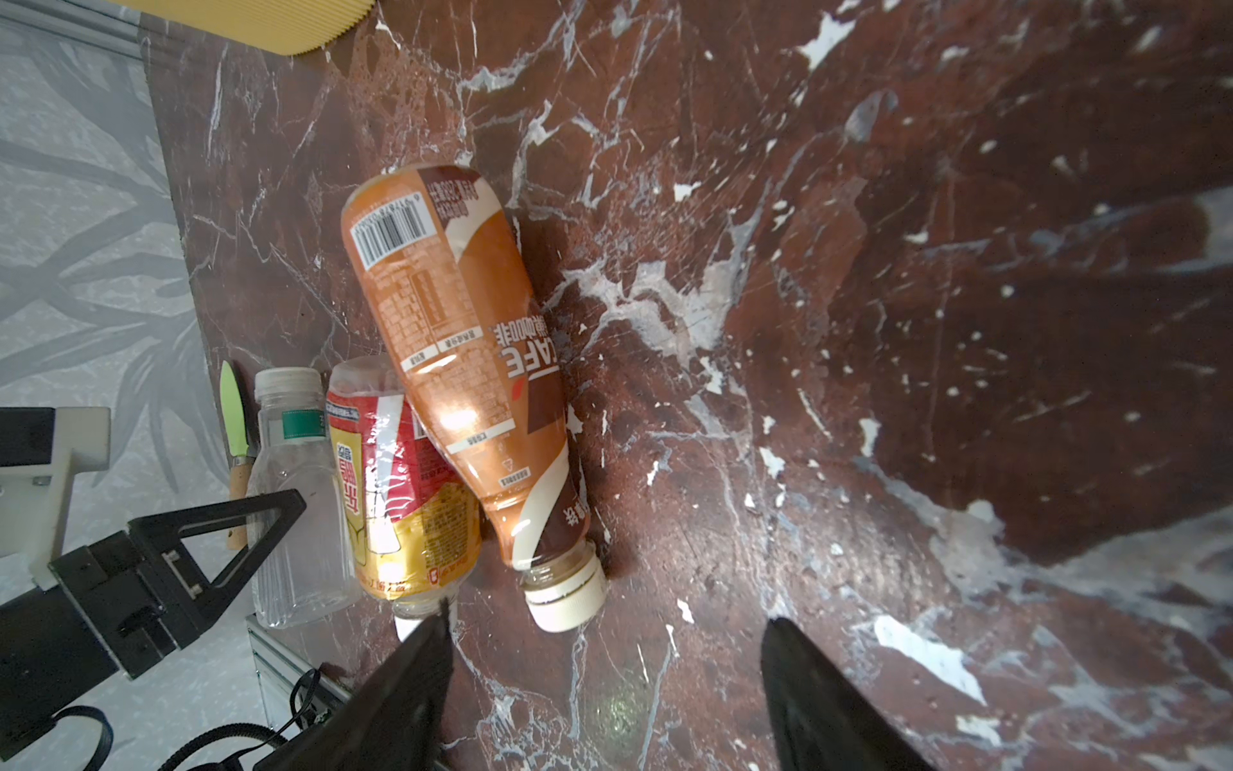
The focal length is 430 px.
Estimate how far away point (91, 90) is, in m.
0.54
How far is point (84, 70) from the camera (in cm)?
53.7
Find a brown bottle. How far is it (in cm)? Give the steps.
Position in the image: (438, 266)
Edges: (400, 170), (581, 622)
Span in pixels = √((581 − 400)² + (622 − 170)²) = 487 px
Actual span ≈ 16.3 cm
Distance = focal length × actual span / span in pixels = 430 × 16.3 / 487 = 14.4 cm
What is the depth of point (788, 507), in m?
0.14
